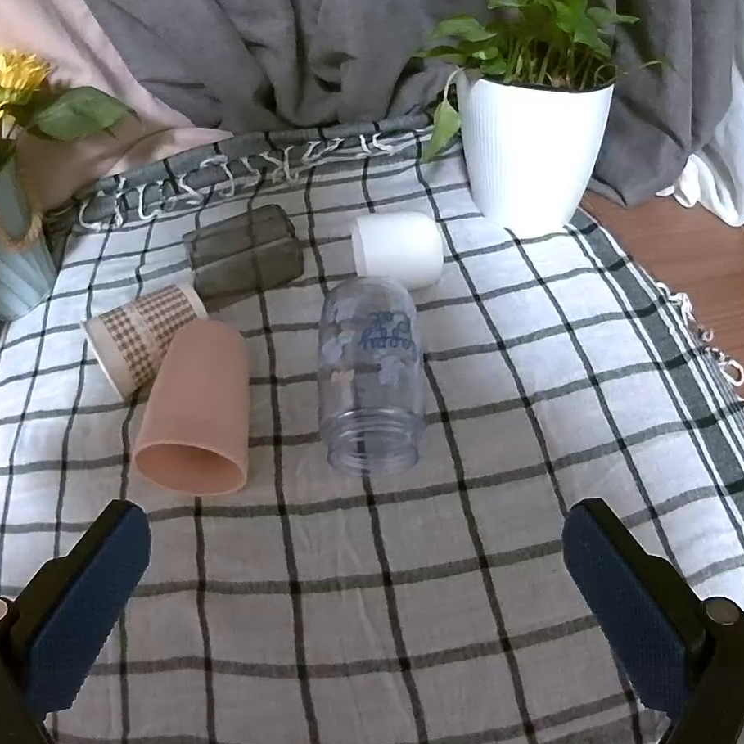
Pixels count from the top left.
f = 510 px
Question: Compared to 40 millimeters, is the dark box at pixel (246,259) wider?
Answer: Yes

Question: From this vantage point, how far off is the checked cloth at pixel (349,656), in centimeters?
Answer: About 25.0 centimeters

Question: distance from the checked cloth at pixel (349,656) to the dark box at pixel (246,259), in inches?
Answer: About 12.1 inches

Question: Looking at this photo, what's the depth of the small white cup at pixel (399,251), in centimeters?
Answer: About 37.4 centimeters

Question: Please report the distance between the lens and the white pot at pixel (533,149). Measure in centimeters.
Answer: About 36.9 centimeters

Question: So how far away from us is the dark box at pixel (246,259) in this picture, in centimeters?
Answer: About 40.6 centimeters

